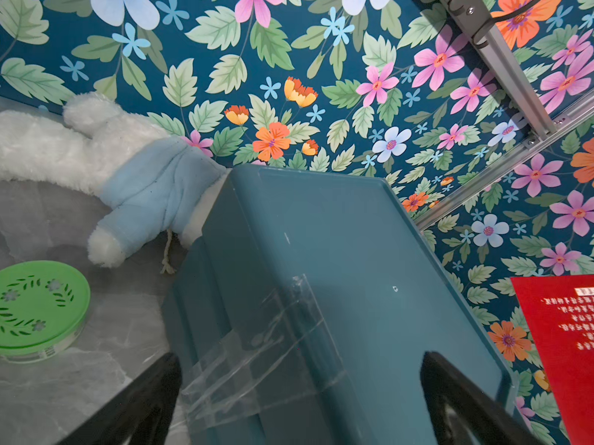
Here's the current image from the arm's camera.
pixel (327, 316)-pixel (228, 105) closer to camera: Pixel (327, 316).
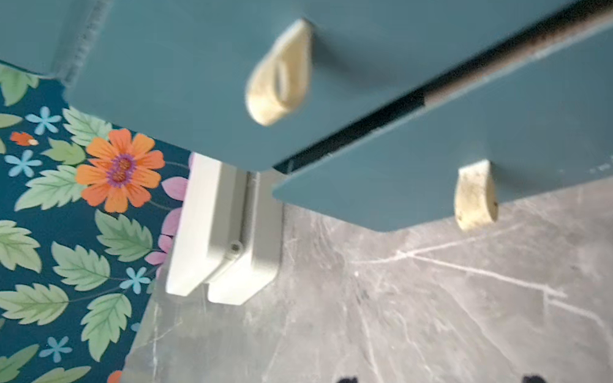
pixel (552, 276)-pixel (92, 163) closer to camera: Pixel (552, 276).
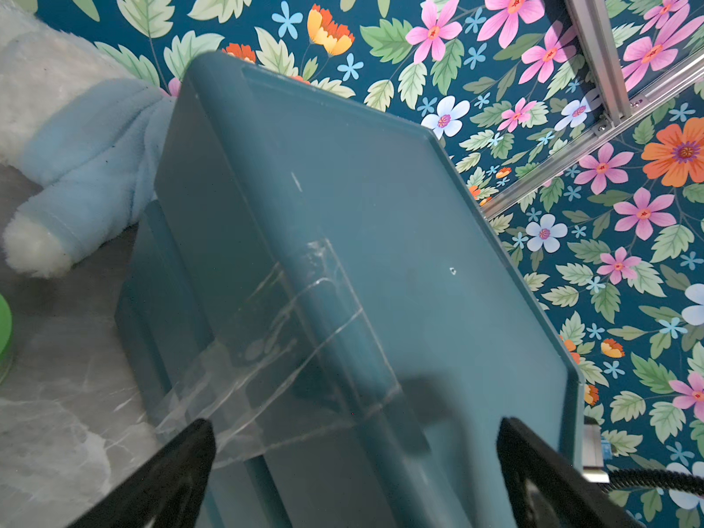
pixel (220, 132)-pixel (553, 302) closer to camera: Pixel (220, 132).
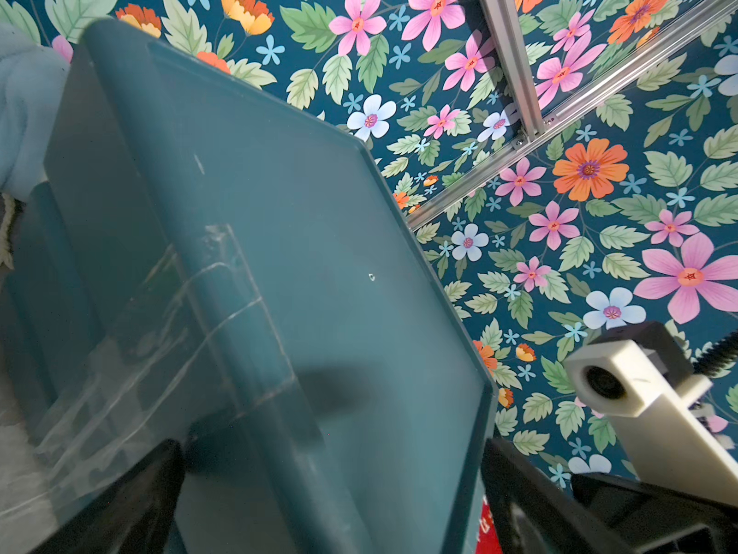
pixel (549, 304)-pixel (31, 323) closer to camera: Pixel (31, 323).
